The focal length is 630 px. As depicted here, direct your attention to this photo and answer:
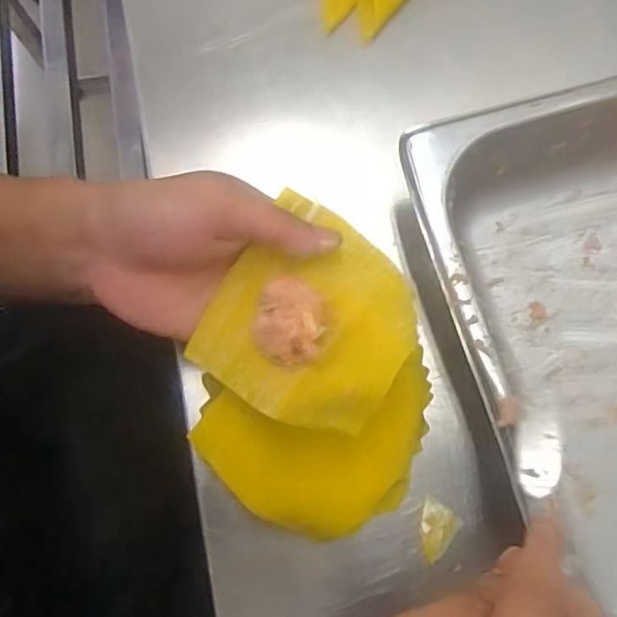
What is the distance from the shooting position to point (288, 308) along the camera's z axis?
0.893 feet

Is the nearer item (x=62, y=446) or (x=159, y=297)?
(x=159, y=297)

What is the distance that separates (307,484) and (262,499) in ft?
0.08

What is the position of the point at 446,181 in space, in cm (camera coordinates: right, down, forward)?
(7.3, -6.7, 33.0)

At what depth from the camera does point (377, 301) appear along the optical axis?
28.5 cm

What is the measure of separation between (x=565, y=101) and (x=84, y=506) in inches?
17.14

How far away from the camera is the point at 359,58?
623 mm

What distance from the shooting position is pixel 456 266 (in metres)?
0.32

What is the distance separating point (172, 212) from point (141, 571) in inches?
12.47

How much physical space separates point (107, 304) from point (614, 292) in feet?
0.96

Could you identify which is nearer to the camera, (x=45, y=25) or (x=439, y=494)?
(x=439, y=494)

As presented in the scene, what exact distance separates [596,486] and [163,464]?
31.2cm

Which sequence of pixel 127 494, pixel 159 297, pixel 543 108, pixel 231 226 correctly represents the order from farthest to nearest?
pixel 127 494, pixel 543 108, pixel 159 297, pixel 231 226

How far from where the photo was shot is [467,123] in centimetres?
33.8

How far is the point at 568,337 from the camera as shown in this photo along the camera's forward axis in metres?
0.38

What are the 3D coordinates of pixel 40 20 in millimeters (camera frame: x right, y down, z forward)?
(-454, -488, 1066)

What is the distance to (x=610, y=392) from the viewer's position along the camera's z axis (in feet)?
1.22

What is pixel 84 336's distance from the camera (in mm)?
506

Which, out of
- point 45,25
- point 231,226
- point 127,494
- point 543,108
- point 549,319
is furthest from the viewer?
point 45,25

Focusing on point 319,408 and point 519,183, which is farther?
point 519,183

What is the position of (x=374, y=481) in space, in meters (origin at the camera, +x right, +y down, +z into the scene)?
(0.035, 0.092, 0.333)

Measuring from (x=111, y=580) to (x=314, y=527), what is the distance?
21.3 cm

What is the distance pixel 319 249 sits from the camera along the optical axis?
279mm
